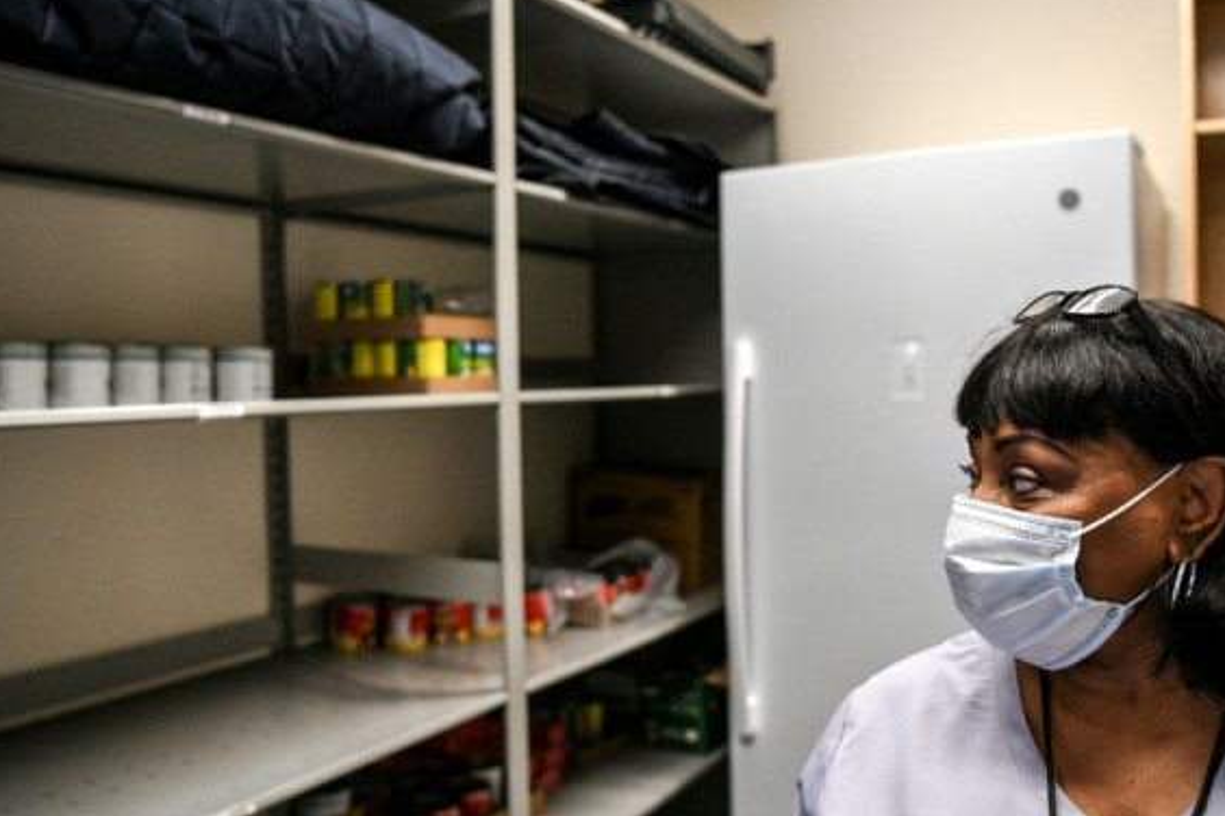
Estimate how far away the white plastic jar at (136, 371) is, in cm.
145.2
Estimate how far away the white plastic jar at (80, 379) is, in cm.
137.5
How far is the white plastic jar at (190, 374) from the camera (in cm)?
152.6
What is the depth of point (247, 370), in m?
1.633
